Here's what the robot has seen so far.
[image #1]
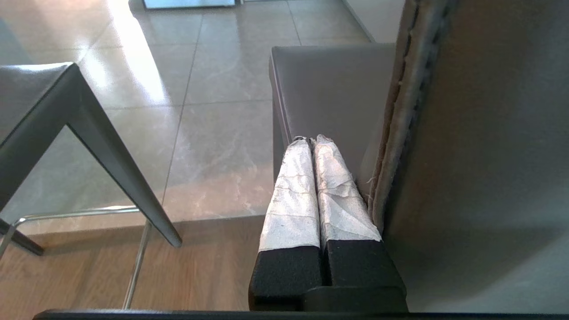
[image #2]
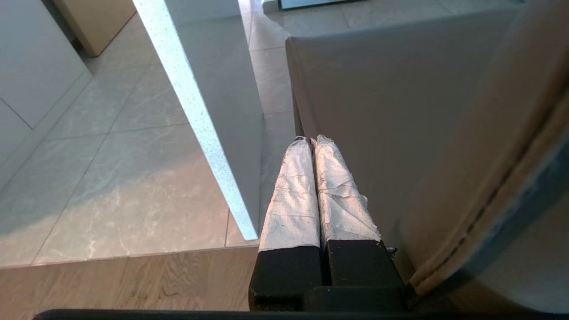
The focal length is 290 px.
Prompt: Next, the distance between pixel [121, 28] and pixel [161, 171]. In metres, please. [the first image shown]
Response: 1.31 m

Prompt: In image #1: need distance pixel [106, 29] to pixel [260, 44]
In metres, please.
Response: 0.99 m

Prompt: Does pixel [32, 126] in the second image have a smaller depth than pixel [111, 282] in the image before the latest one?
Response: No

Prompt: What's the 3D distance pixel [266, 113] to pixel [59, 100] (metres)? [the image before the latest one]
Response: 0.93 m

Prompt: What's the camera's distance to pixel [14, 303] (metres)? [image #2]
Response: 0.80 m

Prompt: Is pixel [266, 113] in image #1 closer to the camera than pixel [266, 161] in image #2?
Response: No

